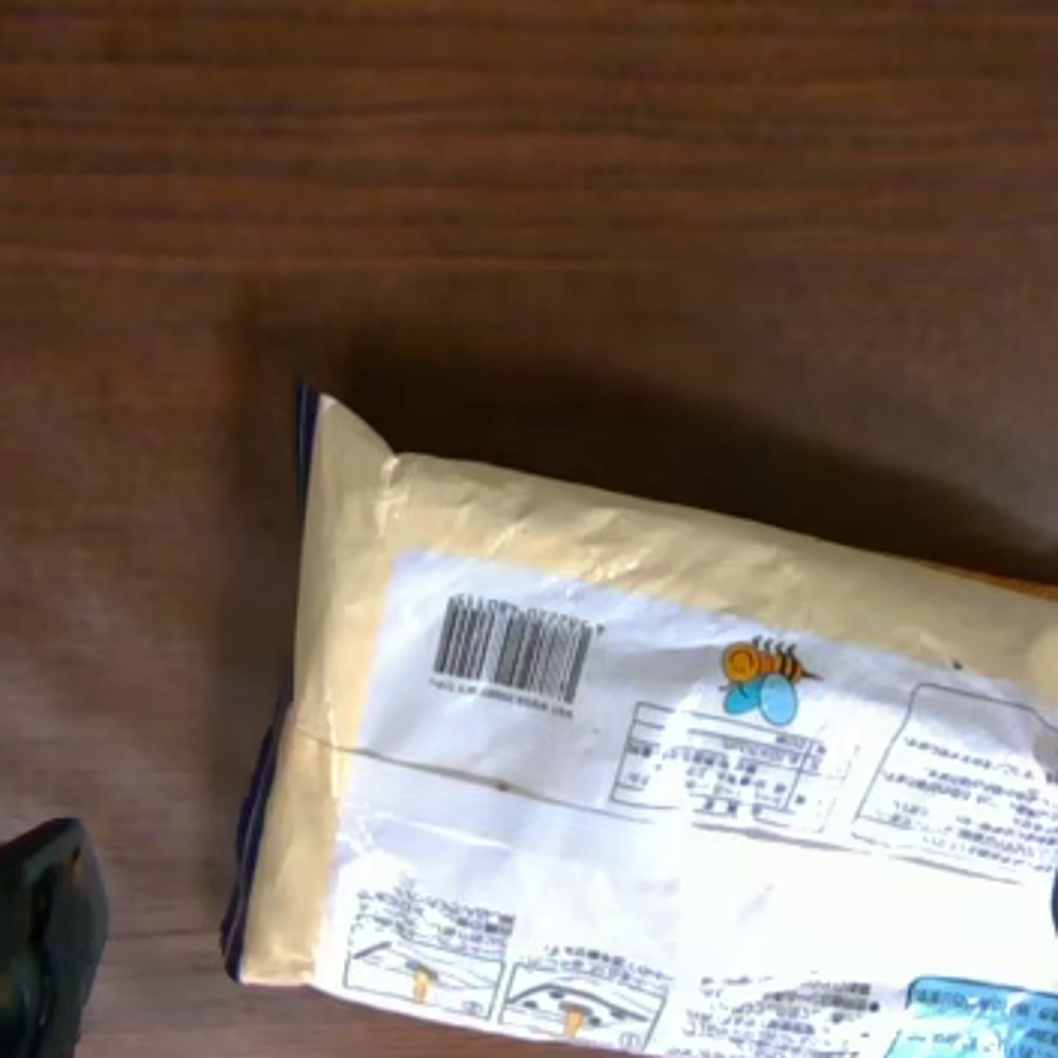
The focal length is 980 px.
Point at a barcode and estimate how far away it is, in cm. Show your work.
Pixel: (514, 645)
Opposite edges: (441, 631), (584, 663)
Size in pixels = sqrt((584 - 441)^2 + (663 - 631)^2) = 147 px
True size: about 2.5 cm
Distance from the camera = focal length * true size / size in pixels = 980 * 2.5 / 147 = 16.7 cm
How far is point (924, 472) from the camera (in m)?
0.195
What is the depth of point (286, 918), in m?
0.182
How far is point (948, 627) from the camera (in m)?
0.171
